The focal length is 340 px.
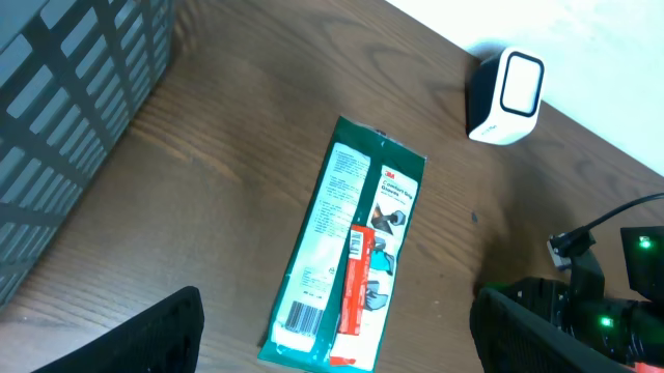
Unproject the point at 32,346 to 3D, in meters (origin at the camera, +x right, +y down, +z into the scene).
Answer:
(-0.264, 0.140, 0.292)

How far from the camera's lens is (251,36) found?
0.424 meters

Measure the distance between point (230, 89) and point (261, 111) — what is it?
4.4cm

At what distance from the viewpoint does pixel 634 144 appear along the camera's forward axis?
64.0 centimetres

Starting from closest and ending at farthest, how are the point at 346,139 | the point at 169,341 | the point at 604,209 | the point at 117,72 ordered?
1. the point at 169,341
2. the point at 117,72
3. the point at 346,139
4. the point at 604,209

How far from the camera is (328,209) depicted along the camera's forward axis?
0.402 metres

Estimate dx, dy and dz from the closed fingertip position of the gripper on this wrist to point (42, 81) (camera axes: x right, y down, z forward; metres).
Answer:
(-0.146, -0.087, 0.073)

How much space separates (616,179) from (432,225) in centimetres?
44.6

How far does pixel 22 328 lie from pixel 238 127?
0.271m

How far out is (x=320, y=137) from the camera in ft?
1.413

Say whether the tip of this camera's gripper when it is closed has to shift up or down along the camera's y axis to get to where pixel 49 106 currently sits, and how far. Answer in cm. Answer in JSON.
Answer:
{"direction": "up", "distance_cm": 7.8}

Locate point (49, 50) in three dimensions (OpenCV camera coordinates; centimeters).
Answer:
(-13.9, -6.7, 16.3)

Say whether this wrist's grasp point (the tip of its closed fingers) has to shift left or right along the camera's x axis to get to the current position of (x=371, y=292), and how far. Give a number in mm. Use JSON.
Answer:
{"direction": "right", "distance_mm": 45}

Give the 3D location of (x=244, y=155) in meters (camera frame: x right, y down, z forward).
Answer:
(-0.105, -0.036, 0.392)

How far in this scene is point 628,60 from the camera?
0.488 meters

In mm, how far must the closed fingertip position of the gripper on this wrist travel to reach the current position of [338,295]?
301

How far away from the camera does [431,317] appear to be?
0.439 metres

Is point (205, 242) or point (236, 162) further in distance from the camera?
point (236, 162)

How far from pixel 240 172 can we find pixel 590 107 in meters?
0.611

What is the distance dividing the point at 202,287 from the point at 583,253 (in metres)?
0.430

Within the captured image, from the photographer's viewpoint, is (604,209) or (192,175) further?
(604,209)

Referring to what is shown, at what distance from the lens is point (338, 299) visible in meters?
0.381

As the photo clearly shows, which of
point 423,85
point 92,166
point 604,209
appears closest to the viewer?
point 92,166

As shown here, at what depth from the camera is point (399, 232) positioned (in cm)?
43.4

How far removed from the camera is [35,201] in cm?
22.4

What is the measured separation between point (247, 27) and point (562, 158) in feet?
1.849

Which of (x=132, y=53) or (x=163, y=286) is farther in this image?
(x=163, y=286)
